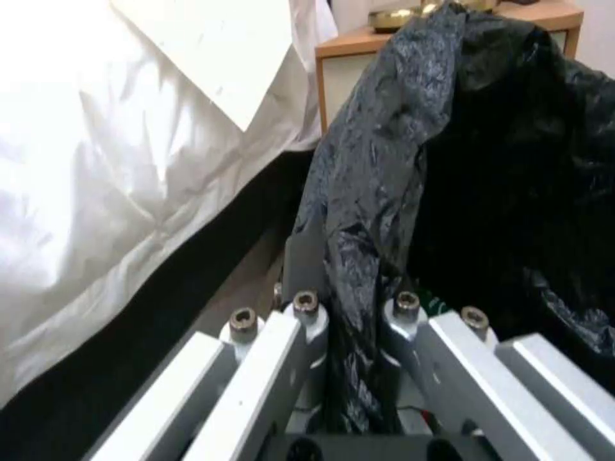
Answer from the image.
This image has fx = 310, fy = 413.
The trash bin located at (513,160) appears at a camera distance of 0.171 m.
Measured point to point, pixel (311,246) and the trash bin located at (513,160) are 0.127 m apart.
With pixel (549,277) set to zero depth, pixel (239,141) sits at 0.246 m.
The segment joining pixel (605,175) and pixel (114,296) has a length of 0.398 m.
